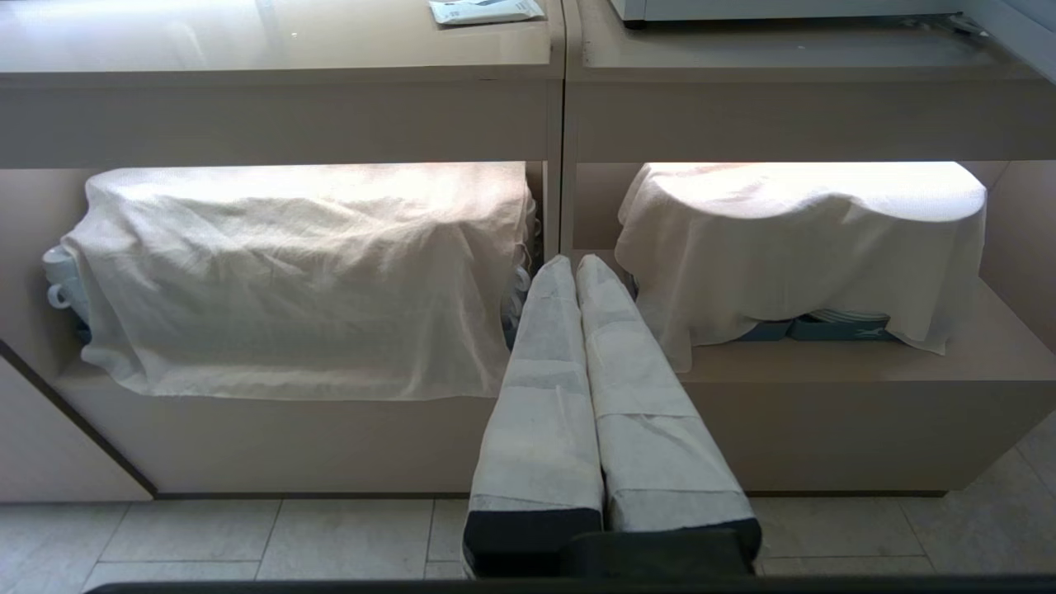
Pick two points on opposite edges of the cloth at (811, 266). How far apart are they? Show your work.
True size ≈ 53.0 cm
Opposite edges: (624, 267), (978, 266)
Apparent size = √((978 - 624)² + (267 - 266)²) = 354 px
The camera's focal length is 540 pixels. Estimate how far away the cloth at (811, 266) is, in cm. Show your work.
Distance = focal length × true size / apparent size = 540 × 53.0 / 354 = 80.8 cm
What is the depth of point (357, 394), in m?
0.86
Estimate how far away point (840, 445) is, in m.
0.98
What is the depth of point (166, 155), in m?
0.57
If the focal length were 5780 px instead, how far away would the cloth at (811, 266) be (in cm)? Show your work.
Distance = focal length × true size / apparent size = 5780 × 53.0 / 354 = 865.4 cm
